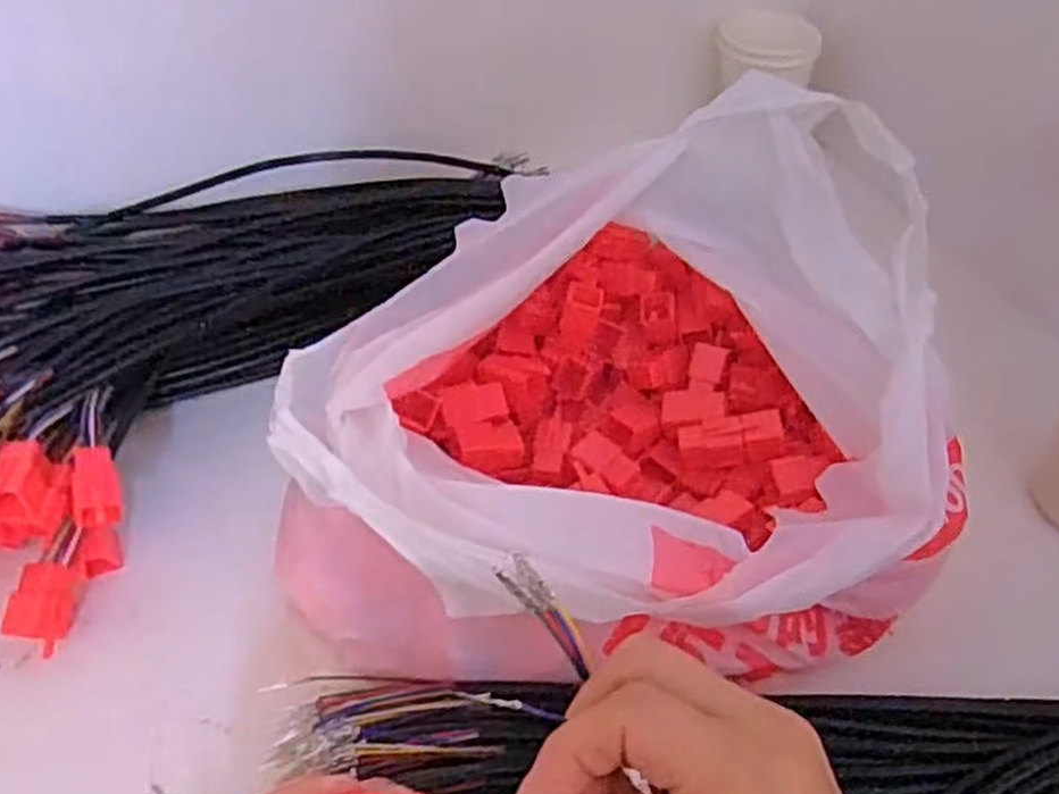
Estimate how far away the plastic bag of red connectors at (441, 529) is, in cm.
39.1
